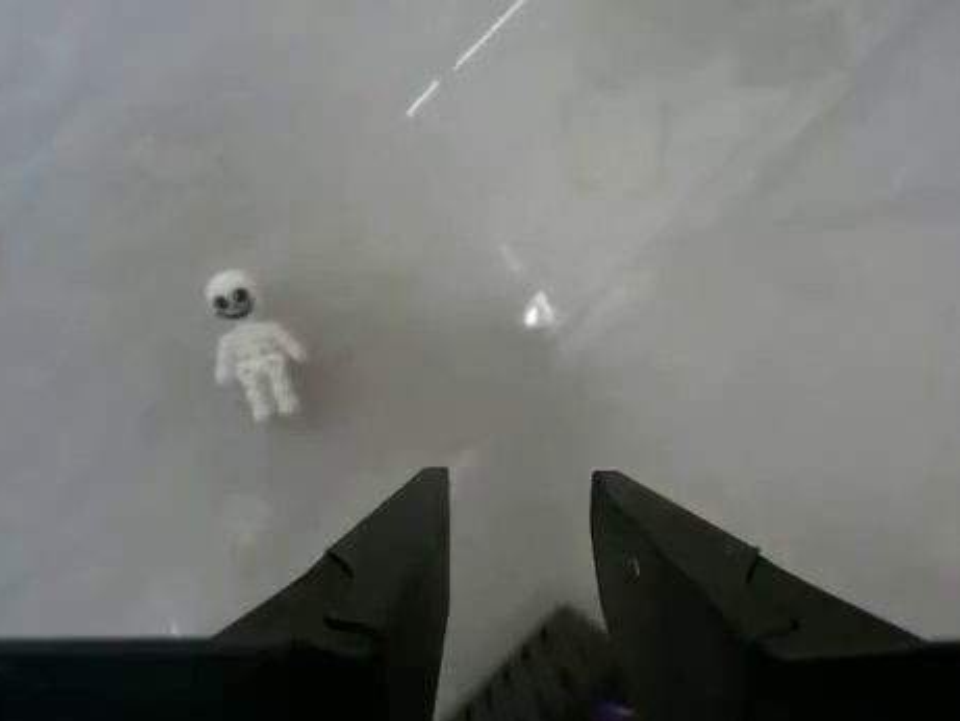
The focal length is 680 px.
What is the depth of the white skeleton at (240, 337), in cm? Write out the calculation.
True size ≈ 3.4 cm
Endpoints: (204, 290), (297, 413)
Size in the image = √((297 − 204)² + (413 − 290)²) = 154 px
Depth = focal length × true size ÷ size in the image = 680 × 3.4 ÷ 154 = 15.0 cm
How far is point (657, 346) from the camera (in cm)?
18.0
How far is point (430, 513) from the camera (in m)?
0.09
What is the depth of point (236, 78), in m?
0.15
